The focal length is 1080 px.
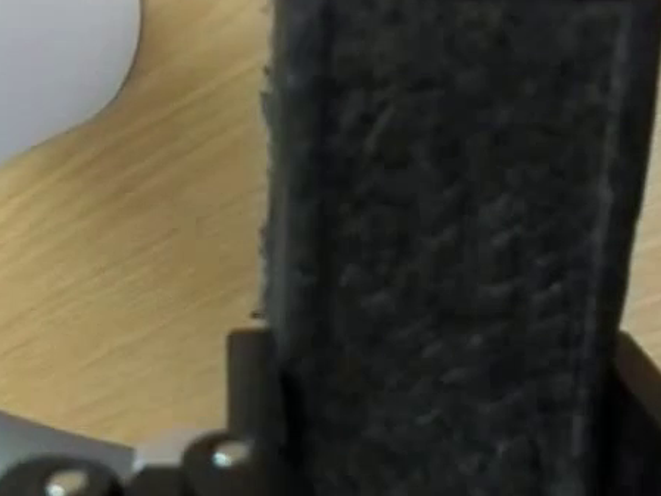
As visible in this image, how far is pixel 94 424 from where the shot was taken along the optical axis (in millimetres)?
425

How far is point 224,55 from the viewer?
1.149ft

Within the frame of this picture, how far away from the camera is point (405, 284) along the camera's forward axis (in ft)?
0.490

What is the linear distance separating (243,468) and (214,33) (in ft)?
0.814

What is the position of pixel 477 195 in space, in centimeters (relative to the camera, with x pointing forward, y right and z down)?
(14.7, 1.9, -0.7)

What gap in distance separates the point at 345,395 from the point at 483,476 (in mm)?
23

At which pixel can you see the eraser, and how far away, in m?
(470, 189), 0.147 m

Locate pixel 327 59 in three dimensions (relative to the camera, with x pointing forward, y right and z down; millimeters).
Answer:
(143, -1, -25)

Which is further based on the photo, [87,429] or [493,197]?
[87,429]

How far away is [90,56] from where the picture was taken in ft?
1.070

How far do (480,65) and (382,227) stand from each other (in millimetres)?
25

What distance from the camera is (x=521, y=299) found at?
0.493 feet

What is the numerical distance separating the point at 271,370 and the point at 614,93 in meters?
0.058

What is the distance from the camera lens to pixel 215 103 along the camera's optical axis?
1.174 ft

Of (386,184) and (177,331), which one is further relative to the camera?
(177,331)

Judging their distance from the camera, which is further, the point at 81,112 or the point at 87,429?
the point at 87,429

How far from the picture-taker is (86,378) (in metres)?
0.419

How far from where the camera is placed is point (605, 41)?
0.472ft
